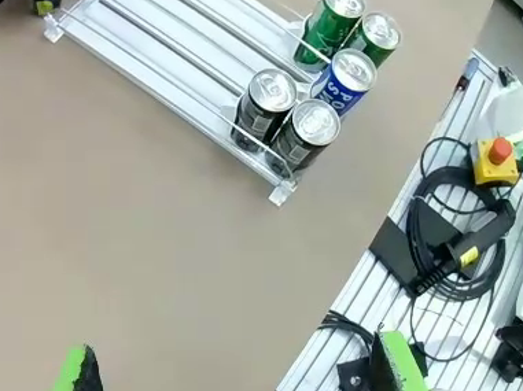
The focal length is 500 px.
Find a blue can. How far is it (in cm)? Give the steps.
Pixel: (349, 77)
Edge pixels: (327, 67), (364, 94)
Size in the image = √((364 - 327)² + (94 - 67)²) = 46 px
True size ≈ 4.7 cm
Distance from the camera = focal length · true size / size in the image = 500 · 4.7 / 46 = 51.1 cm
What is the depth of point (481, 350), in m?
0.736
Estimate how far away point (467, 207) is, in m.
0.799
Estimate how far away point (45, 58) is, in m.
0.604
